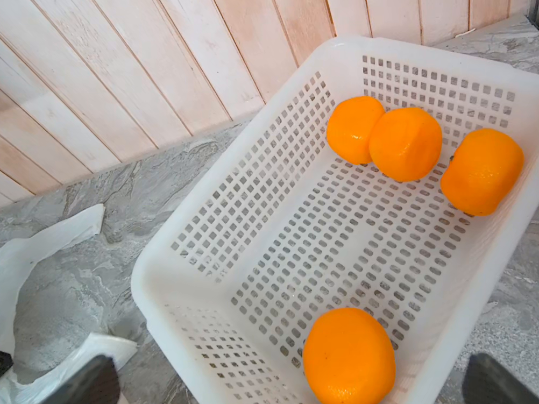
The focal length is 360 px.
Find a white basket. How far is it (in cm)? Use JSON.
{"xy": [189, 243], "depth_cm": 36.6}
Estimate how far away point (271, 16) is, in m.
0.49
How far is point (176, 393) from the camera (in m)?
0.37
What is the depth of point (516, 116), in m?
0.33
